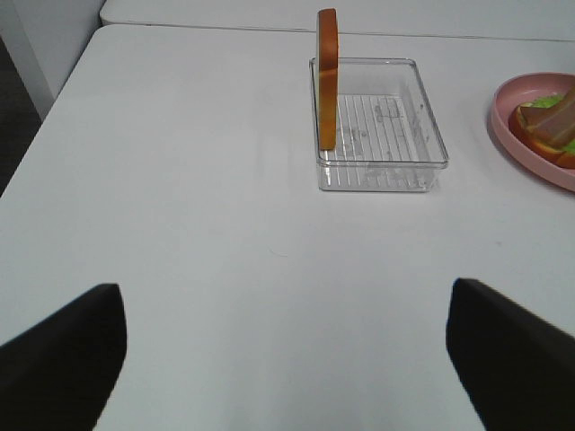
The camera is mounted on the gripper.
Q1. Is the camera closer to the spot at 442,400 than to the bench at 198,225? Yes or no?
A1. yes

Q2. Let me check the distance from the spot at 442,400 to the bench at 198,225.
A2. 0.262 meters

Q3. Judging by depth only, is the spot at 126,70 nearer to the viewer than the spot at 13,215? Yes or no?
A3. no

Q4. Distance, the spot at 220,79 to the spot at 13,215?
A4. 0.303 meters

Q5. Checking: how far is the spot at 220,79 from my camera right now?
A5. 0.607 meters

